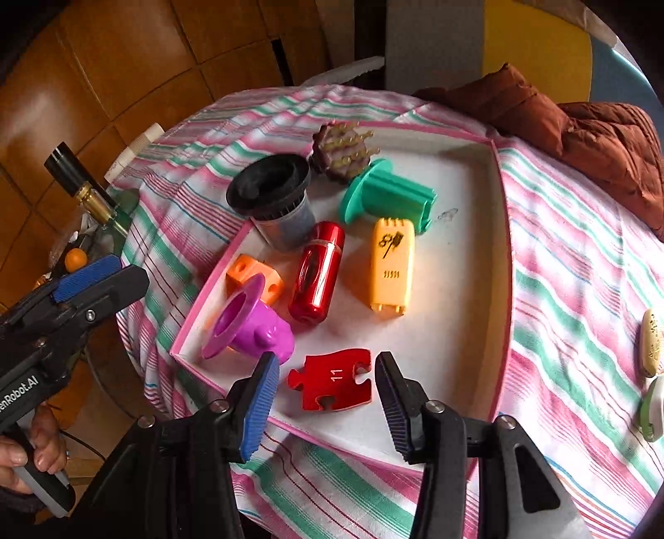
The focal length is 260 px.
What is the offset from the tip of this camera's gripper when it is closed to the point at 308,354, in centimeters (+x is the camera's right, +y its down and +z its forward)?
(-1.2, 0.4, 2.9)

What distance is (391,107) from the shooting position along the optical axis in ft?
1.048

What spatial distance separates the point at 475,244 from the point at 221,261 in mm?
192

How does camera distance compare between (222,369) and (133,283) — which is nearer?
(133,283)

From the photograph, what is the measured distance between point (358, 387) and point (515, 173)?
27.7 cm

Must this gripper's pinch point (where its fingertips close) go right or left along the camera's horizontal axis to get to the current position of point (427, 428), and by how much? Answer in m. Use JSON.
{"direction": "right", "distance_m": 0.030}

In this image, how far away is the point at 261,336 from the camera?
0.409ft

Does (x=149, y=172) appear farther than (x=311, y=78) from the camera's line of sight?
No

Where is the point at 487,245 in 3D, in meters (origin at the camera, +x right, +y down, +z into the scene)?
(0.126, -0.034, 0.168)

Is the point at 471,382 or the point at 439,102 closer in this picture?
the point at 471,382

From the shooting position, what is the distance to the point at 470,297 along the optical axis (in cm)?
15.3

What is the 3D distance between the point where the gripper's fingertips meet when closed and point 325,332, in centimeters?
3.5

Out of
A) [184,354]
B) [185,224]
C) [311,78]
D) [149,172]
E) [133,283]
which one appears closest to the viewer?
[133,283]

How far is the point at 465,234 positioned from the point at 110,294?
9.29 inches

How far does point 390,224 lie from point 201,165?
0.354m

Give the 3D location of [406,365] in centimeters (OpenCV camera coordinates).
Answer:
(4.7, 4.5, 14.2)

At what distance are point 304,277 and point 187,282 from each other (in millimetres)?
128

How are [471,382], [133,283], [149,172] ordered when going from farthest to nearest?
[149,172] → [471,382] → [133,283]

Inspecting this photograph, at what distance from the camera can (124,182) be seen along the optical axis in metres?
0.452

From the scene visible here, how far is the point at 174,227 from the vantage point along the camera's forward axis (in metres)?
0.265

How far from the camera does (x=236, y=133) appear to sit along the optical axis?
38.3 centimetres

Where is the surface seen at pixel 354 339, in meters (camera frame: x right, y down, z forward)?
(0.018, 0.031, 0.157)

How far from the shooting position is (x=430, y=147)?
9.25 inches

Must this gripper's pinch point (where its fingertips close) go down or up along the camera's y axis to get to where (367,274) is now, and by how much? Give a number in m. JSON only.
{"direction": "up", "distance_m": 0.047}

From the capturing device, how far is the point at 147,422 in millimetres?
61

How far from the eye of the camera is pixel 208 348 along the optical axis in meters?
0.126

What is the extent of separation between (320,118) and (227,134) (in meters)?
0.189
